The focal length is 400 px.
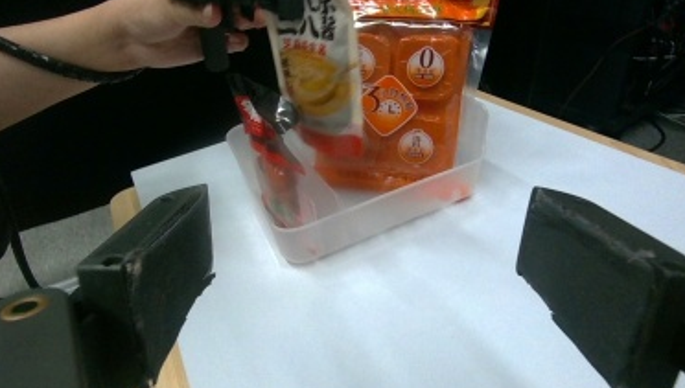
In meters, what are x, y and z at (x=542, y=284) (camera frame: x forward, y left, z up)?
(0.085, -0.042, -0.019)

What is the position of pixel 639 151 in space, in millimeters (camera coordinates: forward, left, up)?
(483, -349, 50)

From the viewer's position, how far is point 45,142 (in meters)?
1.194

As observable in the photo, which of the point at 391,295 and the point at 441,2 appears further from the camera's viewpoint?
the point at 441,2

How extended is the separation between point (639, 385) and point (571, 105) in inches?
65.77

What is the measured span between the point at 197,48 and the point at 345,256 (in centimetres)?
23.9

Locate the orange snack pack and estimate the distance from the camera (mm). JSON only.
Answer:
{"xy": [406, 89], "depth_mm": 403}

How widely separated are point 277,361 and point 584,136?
0.458 meters

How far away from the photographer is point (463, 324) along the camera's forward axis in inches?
11.88

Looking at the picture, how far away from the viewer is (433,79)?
1.296 ft

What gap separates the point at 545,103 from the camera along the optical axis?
1.535 meters

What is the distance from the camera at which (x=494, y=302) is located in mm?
315

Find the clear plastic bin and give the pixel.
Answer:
(369,212)

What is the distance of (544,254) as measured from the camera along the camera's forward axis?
8.4 cm

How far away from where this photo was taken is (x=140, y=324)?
0.198 ft

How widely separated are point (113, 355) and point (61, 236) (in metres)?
1.741

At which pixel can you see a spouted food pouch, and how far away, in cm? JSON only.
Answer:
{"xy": [323, 61], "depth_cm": 28.8}

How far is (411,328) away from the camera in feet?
0.996

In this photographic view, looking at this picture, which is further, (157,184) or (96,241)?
(96,241)

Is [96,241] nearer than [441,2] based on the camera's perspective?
No
